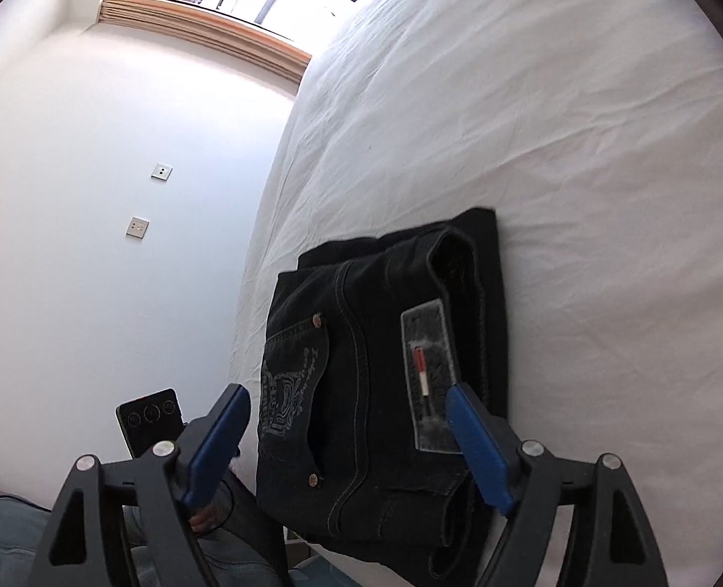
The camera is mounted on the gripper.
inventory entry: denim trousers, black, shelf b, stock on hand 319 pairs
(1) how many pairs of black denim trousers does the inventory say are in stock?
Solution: the inventory lists 319 pairs in stock.
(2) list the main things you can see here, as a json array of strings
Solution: ["black jeans", "white bed sheet", "gripper fingers", "wall plates", "dark phone-like device", "wall"]
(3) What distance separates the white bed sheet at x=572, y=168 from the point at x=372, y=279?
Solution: 0.145m
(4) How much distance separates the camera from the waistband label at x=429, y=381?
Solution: 0.159m
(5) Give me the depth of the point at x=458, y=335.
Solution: 0.158m
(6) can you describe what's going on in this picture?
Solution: a folded pair of black jeans is lying on a white bed sheet, with the gripper's two blue-padded fingers reaching toward it. off to the left there's a pale wall with two small square plates, and part of a person and a dark phone-like device show near the bottom.
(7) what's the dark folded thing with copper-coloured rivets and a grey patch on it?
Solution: a pair of black jeans
